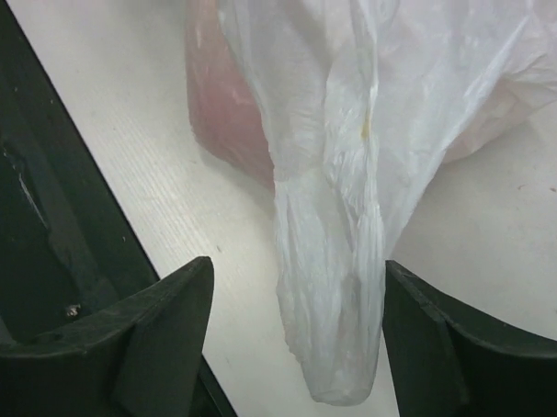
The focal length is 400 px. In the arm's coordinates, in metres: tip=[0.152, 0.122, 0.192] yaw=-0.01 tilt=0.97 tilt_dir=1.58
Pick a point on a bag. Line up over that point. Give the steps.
Bag: pixel (352, 91)
Where the gripper would land: (295, 267)
Error right in the image ≈ 0.022 m
Error up in the image ≈ 0.071 m
Image right, in the arm's axes = (cos(yaw), sin(yaw)) = (cos(-0.01), sin(-0.01)) = (1.000, -0.010)
Image up, in the arm's axes = (-sin(yaw), cos(yaw)) = (0.010, 1.000)
Move = error right · image right + error up · image up = 0.022 · (1.000, -0.010) + 0.071 · (0.010, 1.000) = (0.023, 0.071) m
New position = tip + move = (0.152, 0.122) + (0.023, 0.071) = (0.175, 0.193) m
Distance to move = √(0.023² + 0.071²) = 0.075 m
Lined up before moving (within 0.02 m)? 0.075 ≥ 0.02, so no
